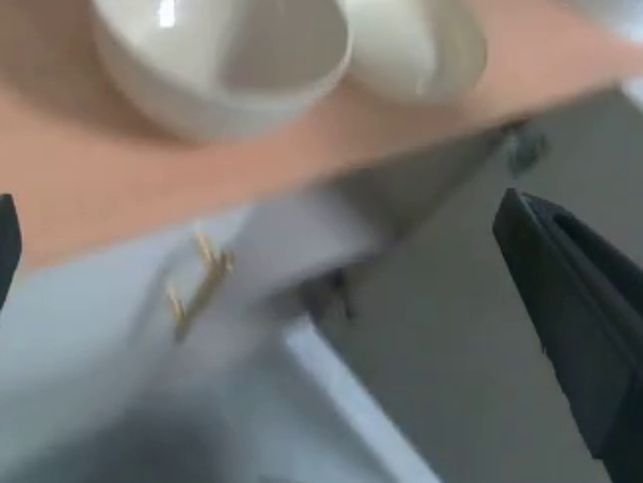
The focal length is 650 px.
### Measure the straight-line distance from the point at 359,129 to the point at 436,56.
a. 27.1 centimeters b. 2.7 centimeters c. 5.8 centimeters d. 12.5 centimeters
d

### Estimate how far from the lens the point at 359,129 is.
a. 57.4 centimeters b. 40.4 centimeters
b

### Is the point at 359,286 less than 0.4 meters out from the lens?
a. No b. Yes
a

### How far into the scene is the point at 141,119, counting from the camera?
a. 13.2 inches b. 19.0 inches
a

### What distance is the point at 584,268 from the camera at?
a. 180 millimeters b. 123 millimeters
b

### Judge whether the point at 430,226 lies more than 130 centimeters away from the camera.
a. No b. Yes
a

